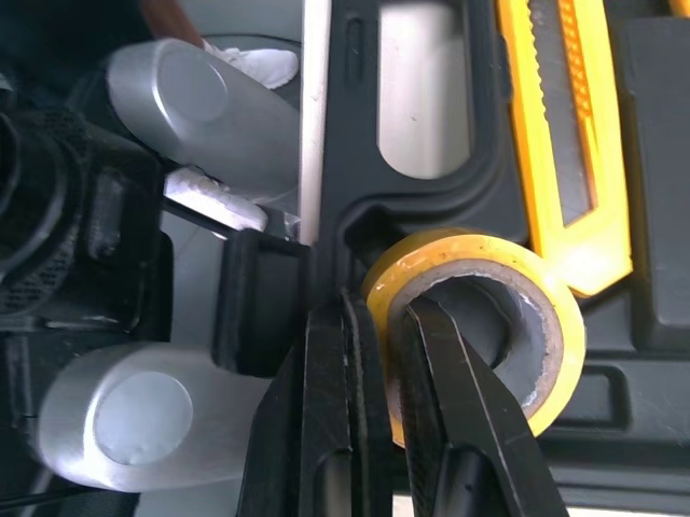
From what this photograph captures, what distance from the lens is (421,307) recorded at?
0.282 ft

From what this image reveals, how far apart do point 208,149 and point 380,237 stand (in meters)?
0.255

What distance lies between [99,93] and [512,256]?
31.2 cm

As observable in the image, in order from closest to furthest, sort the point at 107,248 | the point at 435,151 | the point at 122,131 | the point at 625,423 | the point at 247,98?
the point at 625,423 < the point at 435,151 < the point at 107,248 < the point at 122,131 < the point at 247,98

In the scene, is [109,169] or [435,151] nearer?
[435,151]

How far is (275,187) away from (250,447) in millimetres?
369

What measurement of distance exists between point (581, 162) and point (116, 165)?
233 mm

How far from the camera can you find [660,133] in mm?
110

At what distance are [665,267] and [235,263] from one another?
10.1 cm

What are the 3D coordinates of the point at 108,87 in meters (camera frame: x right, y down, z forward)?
(-0.162, -0.119, 0.298)

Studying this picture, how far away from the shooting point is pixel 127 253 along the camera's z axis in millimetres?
249

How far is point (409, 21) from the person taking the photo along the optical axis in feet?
0.477

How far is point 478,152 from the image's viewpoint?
0.374 ft

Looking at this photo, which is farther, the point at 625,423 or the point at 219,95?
the point at 219,95

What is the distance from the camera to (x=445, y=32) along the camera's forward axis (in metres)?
0.141

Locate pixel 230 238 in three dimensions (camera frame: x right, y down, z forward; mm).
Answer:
(-26, -5, 99)

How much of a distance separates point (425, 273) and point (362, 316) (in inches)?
0.72

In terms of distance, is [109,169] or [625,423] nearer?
[625,423]

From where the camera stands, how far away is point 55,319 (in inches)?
9.00

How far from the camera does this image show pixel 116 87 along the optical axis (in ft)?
0.962

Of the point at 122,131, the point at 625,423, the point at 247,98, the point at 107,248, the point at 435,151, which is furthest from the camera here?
the point at 247,98

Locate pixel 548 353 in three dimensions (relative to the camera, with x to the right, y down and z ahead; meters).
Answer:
(0.044, 0.020, 0.090)

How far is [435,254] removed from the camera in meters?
0.086
